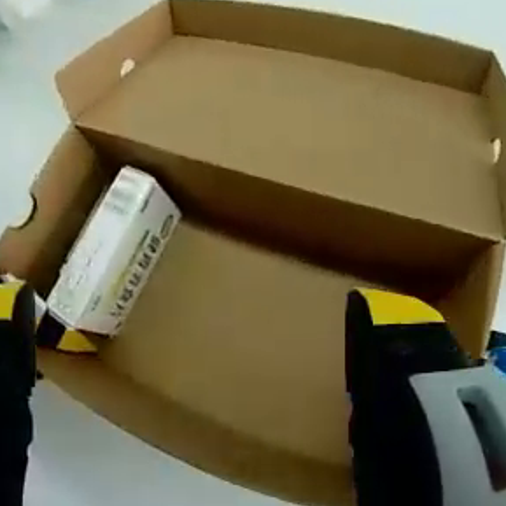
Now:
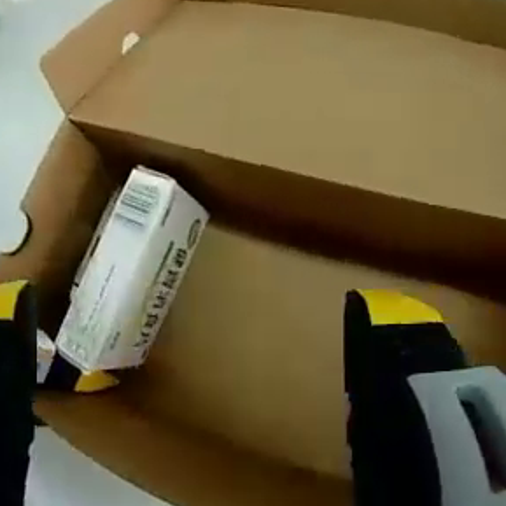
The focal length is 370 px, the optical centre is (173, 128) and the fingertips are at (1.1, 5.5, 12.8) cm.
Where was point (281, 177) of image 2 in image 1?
[244, 181]
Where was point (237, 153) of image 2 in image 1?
[212, 159]
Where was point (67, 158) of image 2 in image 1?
[70, 155]
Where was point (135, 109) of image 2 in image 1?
[130, 120]
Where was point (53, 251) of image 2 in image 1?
[51, 231]
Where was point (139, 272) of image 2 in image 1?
[119, 251]
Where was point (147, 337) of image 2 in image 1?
[123, 309]
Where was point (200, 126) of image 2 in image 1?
[183, 136]
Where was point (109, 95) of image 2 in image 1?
[109, 108]
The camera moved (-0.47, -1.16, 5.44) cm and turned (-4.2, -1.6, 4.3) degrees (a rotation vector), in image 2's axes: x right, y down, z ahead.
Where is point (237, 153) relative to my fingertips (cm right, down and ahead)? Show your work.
In image 1: (212, 159)
Lens distortion: small
Corrected for the turn = (212, 159) rotated by (4.2, 1.6, -4.3) degrees = (224, 128)
Parallax in y = 128 − 153 = -25 px
Pixels from centre = 128 − 128 = 0 px
Depth = (focal length × move down − pixels from centre × move ahead) / parallax = (370 × (-1.16) − 0 × 5.44) / (-25) = (-429.2 − 0) / (-25) = -429.2 / (-25) = 17.2 cm
Right of the camera = (x − centre x) × depth / focal length = (237 − 173) × 17.2 / 370 = 3.0 cm
Down from the camera = (y − centre y) × depth / focal length = (153 − 128) × 17.2 / 370 = 1.2 cm
Offset = (right, down, depth) − fingertips = (3.0, 1.2, 17.2) − (1.1, 5.5, 12.8) = (1.9, -4.3, 4.4) cm
If I closed now, would that point be between the fingertips? no
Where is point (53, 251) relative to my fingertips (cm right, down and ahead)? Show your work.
In image 1: (51, 231)
Lens distortion: noticeable, but triangulation still works here
Corrected for the turn = (51, 231) rotated by (4.2, 1.6, -4.3) degrees = (71, 210)
Parallax in y = 210 − 251 = -41 px
Pixels from centre = 210 − 128 = 82 px
Depth = (focal length × move down − pixels from centre × move ahead) / parallax = (370 × (-1.16) − 82 × 5.44) / (-41) = (-429.2 − 446.08) / (-41) = -875.28 / (-41) = 21.3 cm
Right of the camera ≈ -7.5 cm
Down from the camera ≈ 7.7 cm
Offset = (right, down, depth) − fingertips = (-7.5, 7.7, 21.3) − (1.1, 5.5, 12.8) = (-8.6, 2.2, 8.5) cm
If I closed now, would that point be between the fingertips? no
